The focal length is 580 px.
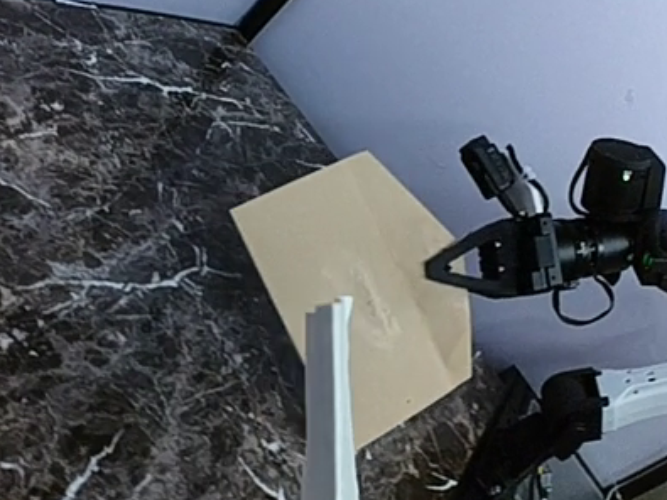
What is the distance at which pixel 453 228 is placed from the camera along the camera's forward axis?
2.926ft

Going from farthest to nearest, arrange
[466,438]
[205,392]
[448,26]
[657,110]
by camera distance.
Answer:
1. [448,26]
2. [657,110]
3. [466,438]
4. [205,392]

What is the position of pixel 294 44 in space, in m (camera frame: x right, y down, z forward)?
(-0.067, -0.352, 0.954)

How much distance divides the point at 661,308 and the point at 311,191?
0.599 meters

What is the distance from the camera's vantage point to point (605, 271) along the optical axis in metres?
0.500

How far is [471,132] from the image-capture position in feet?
2.785

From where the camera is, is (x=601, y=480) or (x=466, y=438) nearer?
(x=466, y=438)

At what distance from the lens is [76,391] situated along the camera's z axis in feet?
1.157

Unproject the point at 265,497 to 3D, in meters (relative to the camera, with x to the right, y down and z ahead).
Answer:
(-0.050, 0.187, 0.411)

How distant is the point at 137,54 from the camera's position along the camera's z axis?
642mm

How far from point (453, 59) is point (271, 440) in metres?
0.630

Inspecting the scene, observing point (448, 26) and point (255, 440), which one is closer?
point (255, 440)

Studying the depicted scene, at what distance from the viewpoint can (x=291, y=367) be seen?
1.717 feet

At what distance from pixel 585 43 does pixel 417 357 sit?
0.552 m

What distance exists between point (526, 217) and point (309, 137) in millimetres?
439

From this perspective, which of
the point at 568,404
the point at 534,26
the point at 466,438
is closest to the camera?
the point at 568,404

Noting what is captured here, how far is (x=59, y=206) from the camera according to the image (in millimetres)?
429

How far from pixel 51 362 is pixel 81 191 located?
166mm

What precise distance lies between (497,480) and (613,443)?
0.339 m

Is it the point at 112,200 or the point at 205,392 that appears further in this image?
the point at 112,200

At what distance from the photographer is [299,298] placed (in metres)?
0.443

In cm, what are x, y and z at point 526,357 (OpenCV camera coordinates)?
(30.5, 17.1, 87.6)

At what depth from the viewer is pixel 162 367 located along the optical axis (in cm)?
41.7
